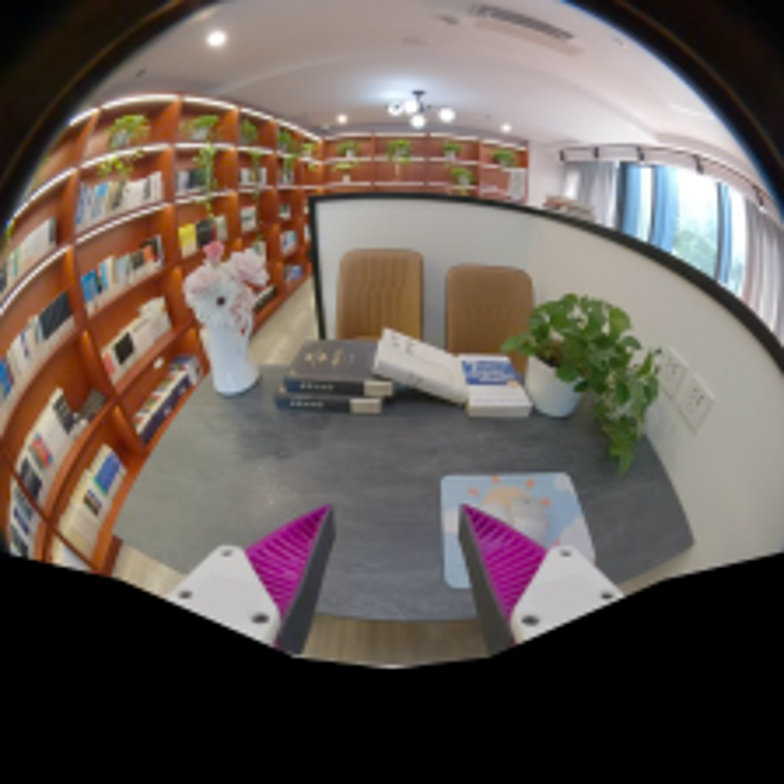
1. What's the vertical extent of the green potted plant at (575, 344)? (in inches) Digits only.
10.9
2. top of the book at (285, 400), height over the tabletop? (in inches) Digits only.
1.3
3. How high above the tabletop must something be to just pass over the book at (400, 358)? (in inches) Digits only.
4.3
